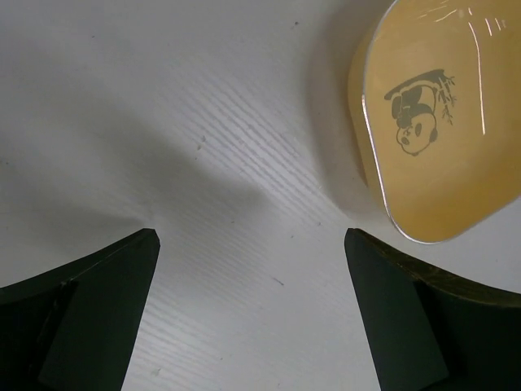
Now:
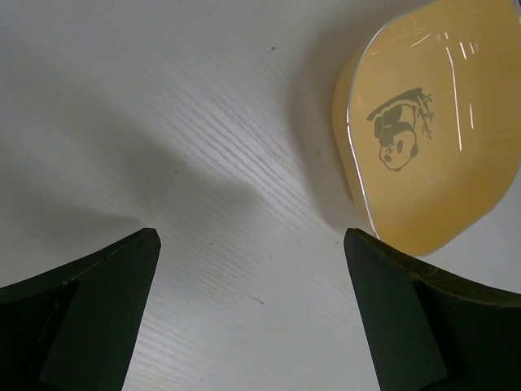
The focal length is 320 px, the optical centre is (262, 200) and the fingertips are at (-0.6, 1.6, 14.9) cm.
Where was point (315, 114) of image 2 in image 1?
[330, 92]
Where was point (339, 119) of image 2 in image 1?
[354, 95]
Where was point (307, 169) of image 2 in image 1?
[321, 150]
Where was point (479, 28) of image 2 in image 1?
[504, 4]
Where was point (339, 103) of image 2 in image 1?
[357, 79]
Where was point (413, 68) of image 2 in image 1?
[435, 47]
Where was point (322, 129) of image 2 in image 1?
[338, 107]
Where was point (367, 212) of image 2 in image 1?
[382, 195]
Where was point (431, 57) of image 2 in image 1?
[454, 35]
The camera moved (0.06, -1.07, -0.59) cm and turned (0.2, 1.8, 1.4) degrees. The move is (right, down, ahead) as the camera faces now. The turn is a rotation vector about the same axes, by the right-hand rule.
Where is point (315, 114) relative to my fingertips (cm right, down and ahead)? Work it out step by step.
Same point in image 1: (330, 92)
Lens distortion: small
Without the rotation = (330, 92) rotated by (-0.2, -1.8, -1.4) degrees = (317, 92)
Disparity in y = 92 − 114 = -22 px
Pixels from centre = 92 − 200 = -108 px
Depth = (focal length × move down − pixels from centre × move ahead) ÷ disparity = (320 × (-1.07) − (-108) × (-0.59)) ÷ (-22) = (-342.4 − 63.72) ÷ (-22) = -406.12 ÷ (-22) = 18.5 cm
Right of the camera = (x − centre x) × depth ÷ focal length = (315 − 262) × 18.5 ÷ 320 = 3.1 cm
Down from the camera = (y − centre y) × depth ÷ focal length = (114 − 200) × 18.5 ÷ 320 = -5.0 cm
From the fingertips = (right, down, depth) − fingertips = (3.1, -5.0, 18.5) − (-0.6, 1.6, 14.9) = (3.7, -6.6, 3.6) cm
Between the fingers? no
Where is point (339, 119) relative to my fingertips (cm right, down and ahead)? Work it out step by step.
Same point in image 1: (354, 95)
Lens distortion: small
Without the rotation = (354, 95) rotated by (-0.2, -1.8, -1.4) degrees = (341, 95)
Disparity in y = 95 − 119 = -24 px
Pixels from centre = 95 − 200 = -105 px
Depth = (focal length × move down − pixels from centre × move ahead) ÷ disparity = (320 × (-1.07) − (-105) × (-0.59)) ÷ (-24) = (-342.4 − 61.95) ÷ (-24) = -404.35 ÷ (-24) = 16.8 cm
Right of the camera = (x − centre x) × depth ÷ focal length = (339 − 262) × 16.8 ÷ 320 = 4.0 cm
Down from the camera = (y − centre y) × depth ÷ focal length = (119 − 200) × 16.8 ÷ 320 = -4.3 cm
From the fingertips = (right, down, depth) − fingertips = (4.0, -4.3, 16.8) − (-0.6, 1.6, 14.9) = (4.6, -5.9, 1.9) cm
Between the fingers? no
